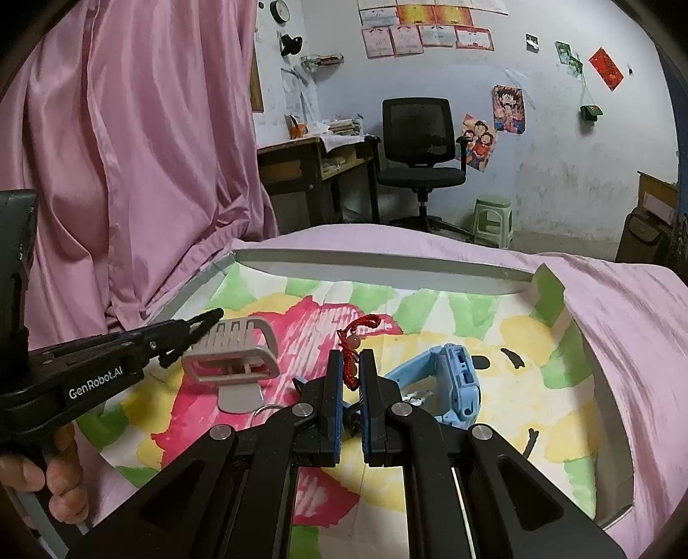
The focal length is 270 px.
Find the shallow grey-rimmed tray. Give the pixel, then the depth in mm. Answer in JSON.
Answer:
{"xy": [378, 269], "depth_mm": 263}

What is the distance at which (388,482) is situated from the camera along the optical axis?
0.362 ft

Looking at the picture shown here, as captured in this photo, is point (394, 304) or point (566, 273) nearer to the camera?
point (394, 304)

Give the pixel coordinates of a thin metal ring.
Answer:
[262, 409]

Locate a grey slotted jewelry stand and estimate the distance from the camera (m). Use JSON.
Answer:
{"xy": [237, 352], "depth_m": 0.134}

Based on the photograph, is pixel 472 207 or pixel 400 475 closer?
pixel 400 475

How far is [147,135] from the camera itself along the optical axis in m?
0.455

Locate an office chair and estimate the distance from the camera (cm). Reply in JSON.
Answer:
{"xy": [419, 145], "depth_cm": 143.0}

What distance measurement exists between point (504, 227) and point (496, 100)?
0.923 m

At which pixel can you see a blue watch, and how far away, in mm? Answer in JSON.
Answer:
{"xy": [452, 382], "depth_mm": 120}

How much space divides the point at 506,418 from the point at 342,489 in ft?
0.357

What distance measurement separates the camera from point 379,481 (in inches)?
4.38

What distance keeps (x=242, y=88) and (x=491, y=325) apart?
98.9cm

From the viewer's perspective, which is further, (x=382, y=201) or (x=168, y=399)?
(x=382, y=201)

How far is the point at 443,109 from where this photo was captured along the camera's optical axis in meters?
1.285

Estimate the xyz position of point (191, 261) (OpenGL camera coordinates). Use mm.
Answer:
(-407, 74, -608)

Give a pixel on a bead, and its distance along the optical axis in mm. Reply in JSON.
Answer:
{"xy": [350, 344], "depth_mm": 140}

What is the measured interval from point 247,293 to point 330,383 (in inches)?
7.72

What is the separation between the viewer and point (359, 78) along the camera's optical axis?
55.82 inches

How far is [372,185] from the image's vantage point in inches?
69.06

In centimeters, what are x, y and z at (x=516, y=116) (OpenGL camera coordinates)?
(118.4, 120.8, -124.9)

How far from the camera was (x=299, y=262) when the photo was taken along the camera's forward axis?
0.913 ft

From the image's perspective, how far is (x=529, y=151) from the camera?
4.426 feet
